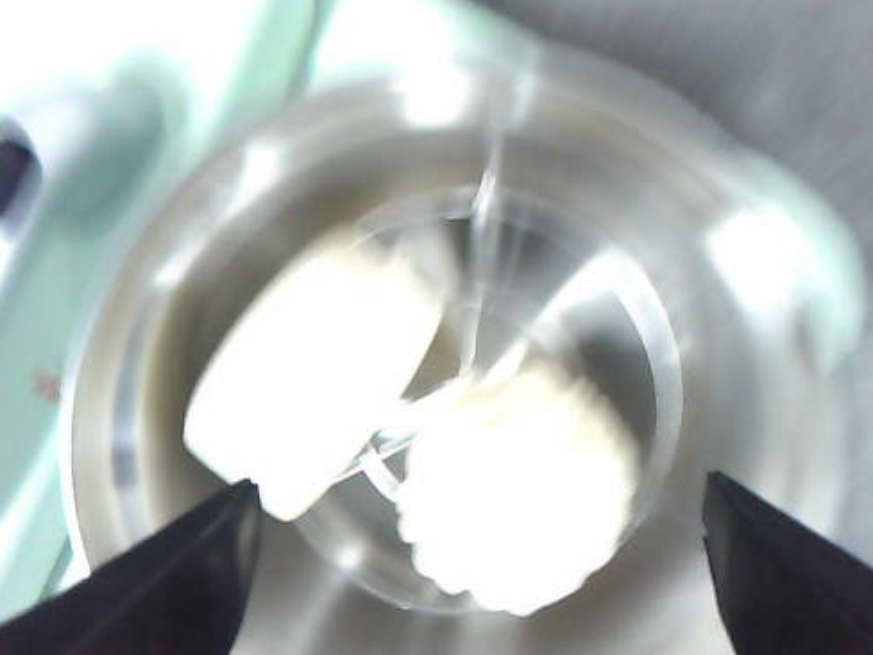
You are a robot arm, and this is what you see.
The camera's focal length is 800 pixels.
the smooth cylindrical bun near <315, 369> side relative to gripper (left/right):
Left.
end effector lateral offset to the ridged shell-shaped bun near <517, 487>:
7 mm right.
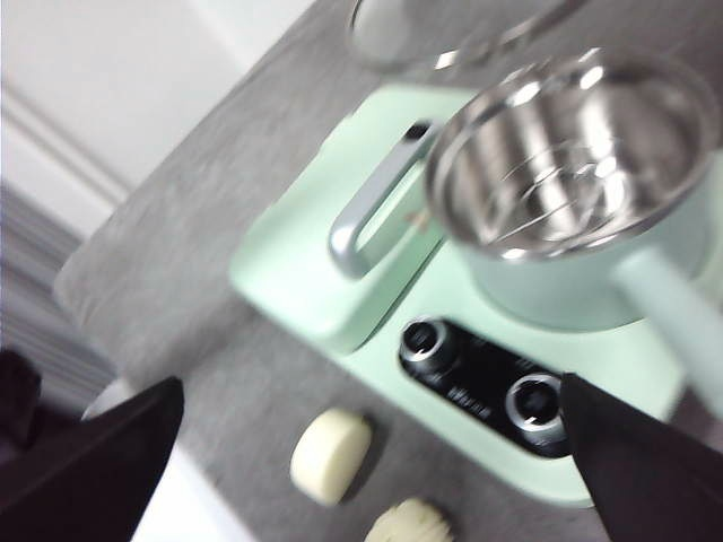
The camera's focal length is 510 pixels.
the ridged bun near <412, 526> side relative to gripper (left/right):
Right.
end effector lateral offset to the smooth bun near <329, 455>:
30 mm left.
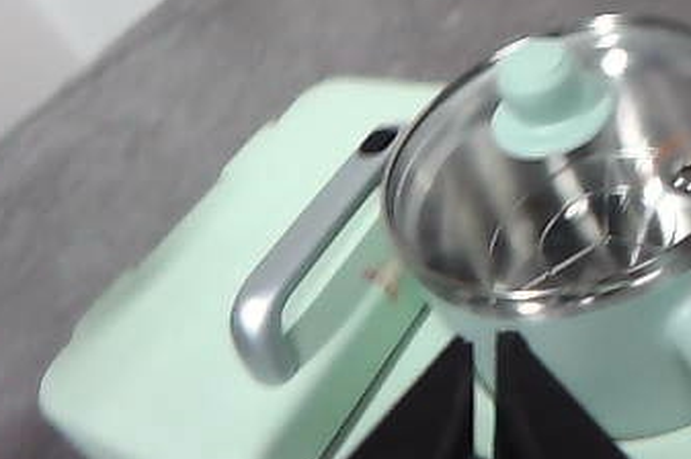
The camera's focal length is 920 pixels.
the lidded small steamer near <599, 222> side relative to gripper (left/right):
Right.
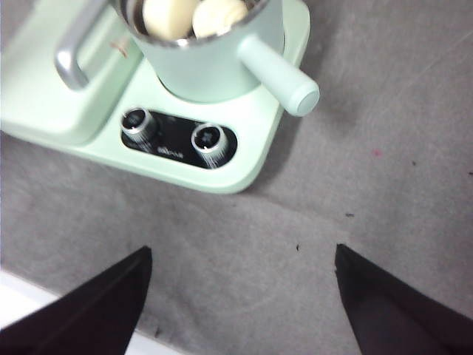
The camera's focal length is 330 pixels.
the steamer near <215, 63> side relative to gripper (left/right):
Left.
